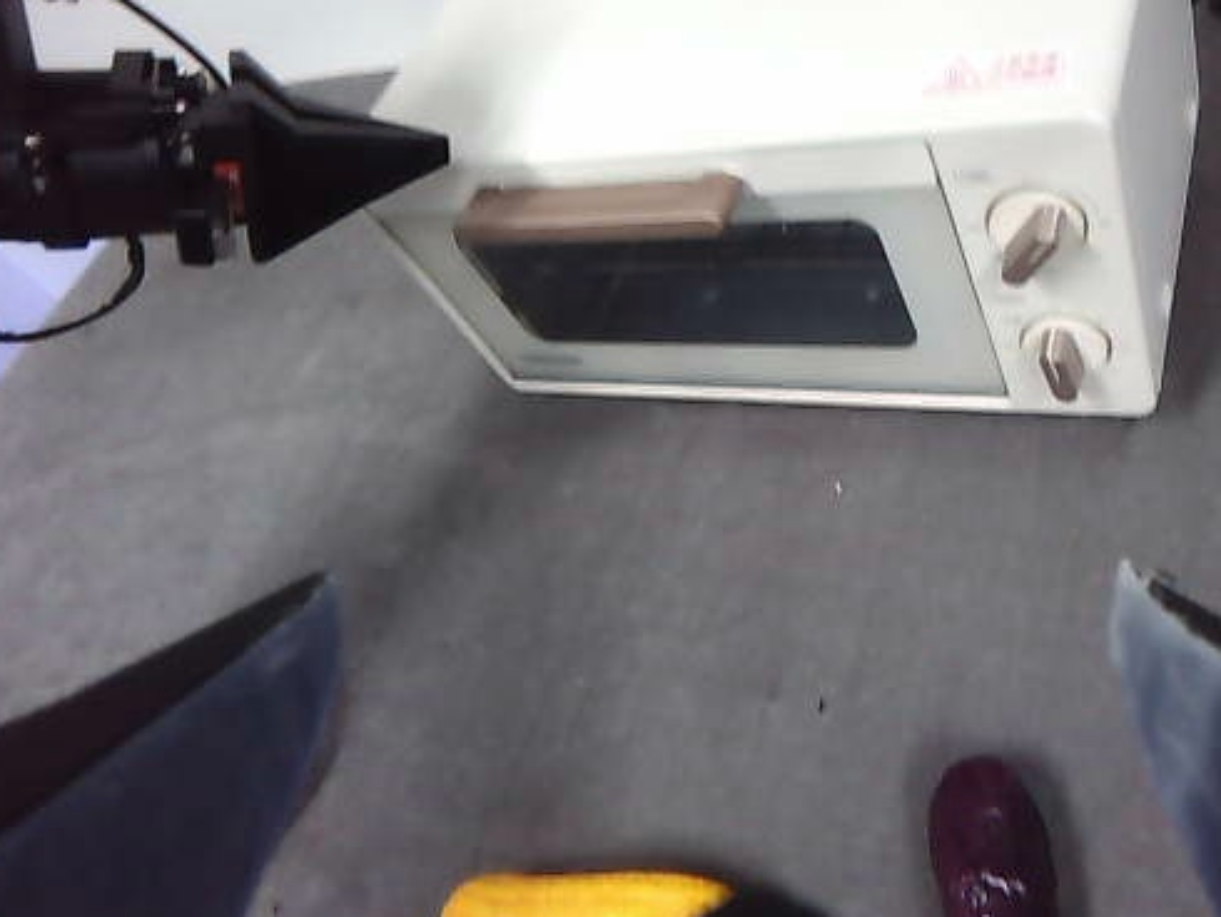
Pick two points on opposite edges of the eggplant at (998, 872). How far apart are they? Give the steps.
Real size ≈ 4.2 cm
Opposite edges: (935, 880), (1051, 867)
Size in the image = √((1051 - 935)² + (880 - 867)²) = 117 px
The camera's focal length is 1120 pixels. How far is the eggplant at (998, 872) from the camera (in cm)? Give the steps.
Depth = focal length · real size / size in the image = 1120 · 4.2 / 117 = 40.2 cm
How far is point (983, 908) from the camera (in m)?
0.394
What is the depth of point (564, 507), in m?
0.628
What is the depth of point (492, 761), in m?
0.545
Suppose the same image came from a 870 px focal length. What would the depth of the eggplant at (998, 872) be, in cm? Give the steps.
Depth = focal length · real size / size in the image = 870 · 4.2 / 117 = 31.2 cm
